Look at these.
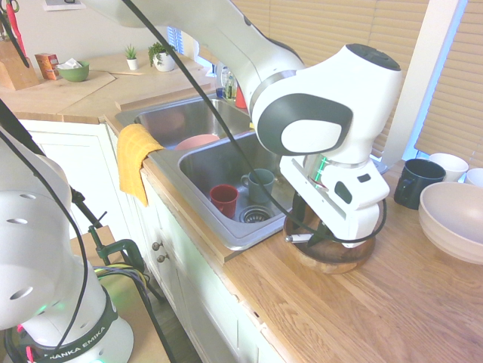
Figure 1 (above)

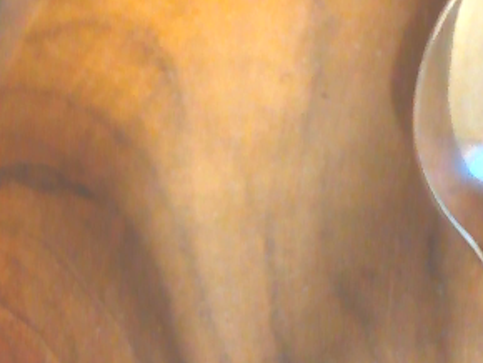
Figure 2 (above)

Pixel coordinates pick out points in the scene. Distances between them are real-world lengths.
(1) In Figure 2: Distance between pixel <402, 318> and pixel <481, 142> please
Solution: 3 cm.
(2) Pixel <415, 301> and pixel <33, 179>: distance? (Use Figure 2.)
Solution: 7 cm.
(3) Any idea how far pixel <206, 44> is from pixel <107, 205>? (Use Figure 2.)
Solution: 3 cm.
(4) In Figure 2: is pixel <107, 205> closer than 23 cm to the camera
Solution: Yes.
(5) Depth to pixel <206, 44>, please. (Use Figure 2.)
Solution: 17 cm.
